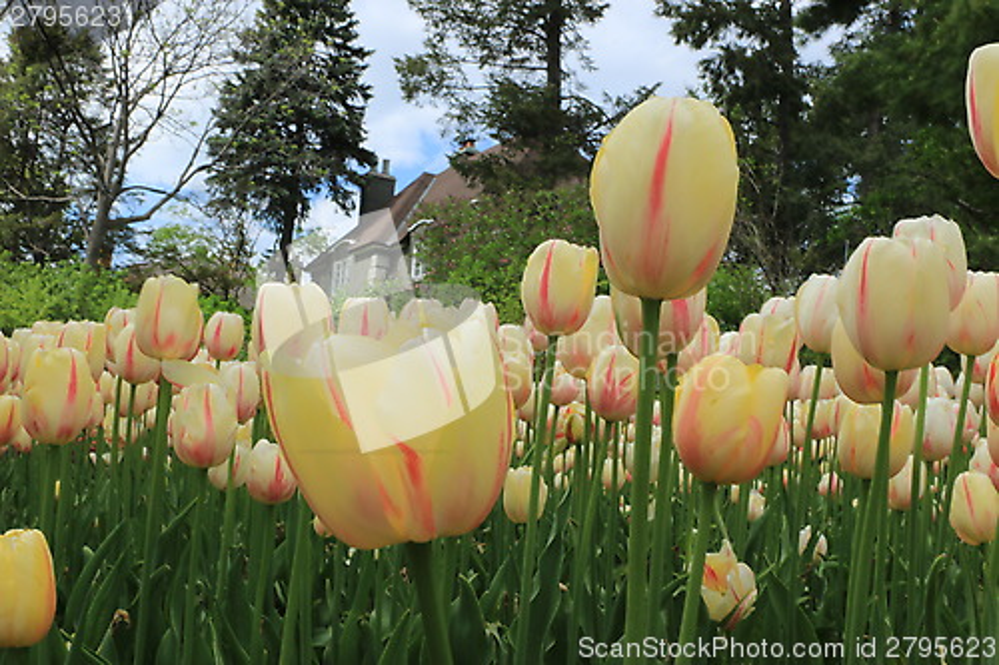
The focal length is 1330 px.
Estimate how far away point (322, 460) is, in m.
0.373
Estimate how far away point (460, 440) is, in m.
0.376
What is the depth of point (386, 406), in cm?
37.0
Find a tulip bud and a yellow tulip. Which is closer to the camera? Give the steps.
Tulip bud: at (666, 196), depth ≈ 43.1 cm
Yellow tulip: at (394, 428), depth ≈ 37.1 cm
Depths: 37.1 < 43.1
Closer to the camera: yellow tulip
